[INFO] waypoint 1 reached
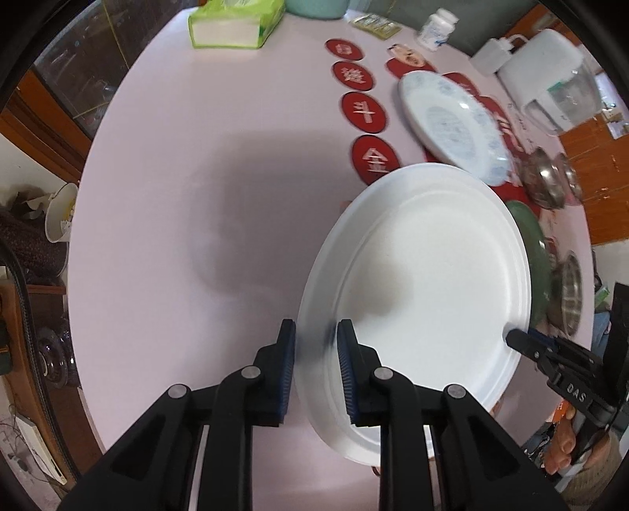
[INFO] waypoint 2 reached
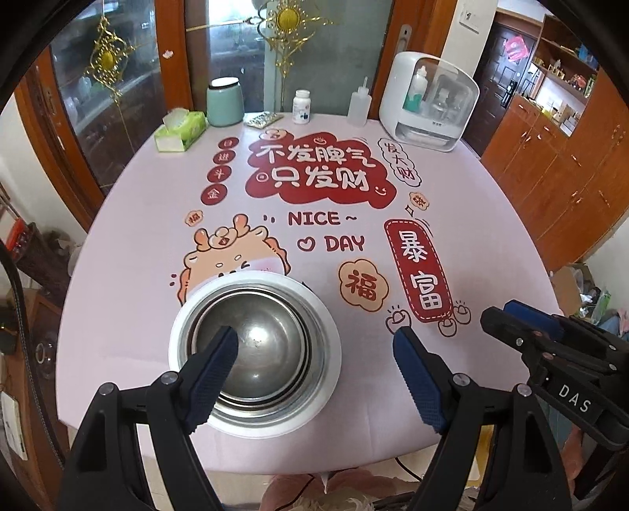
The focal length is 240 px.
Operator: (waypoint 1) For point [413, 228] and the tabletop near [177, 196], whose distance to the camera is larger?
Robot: The tabletop near [177, 196].
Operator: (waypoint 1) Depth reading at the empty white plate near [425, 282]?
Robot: 14.9 centimeters.
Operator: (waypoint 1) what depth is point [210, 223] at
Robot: 17.7 centimeters.
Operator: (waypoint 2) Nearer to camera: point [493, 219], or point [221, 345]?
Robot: Point [221, 345].
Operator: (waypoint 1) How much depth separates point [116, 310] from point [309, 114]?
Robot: 5.3 centimeters.
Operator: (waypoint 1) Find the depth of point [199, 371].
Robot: 16.2 centimeters.
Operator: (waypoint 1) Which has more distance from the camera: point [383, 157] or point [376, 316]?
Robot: Point [383, 157].
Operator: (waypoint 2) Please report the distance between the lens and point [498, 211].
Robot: 53.5 centimeters.
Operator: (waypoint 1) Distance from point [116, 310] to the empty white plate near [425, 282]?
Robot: 24.3 centimeters.
